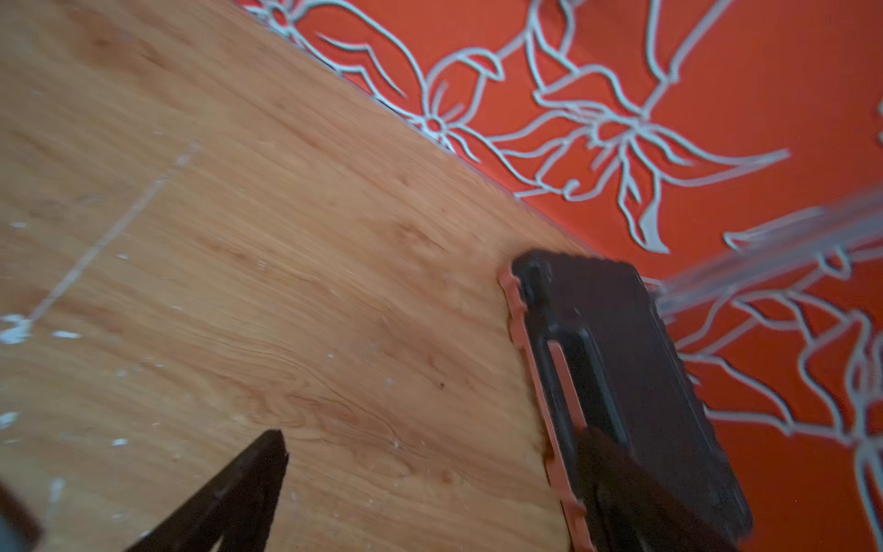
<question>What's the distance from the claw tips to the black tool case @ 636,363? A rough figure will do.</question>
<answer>Roughly 32 cm.</answer>
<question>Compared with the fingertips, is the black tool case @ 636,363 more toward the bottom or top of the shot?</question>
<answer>Top.</answer>
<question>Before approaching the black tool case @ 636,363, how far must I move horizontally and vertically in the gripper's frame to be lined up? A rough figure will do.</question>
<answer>Right 21 cm, down 14 cm.</answer>
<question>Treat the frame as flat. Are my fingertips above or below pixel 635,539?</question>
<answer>Above.</answer>
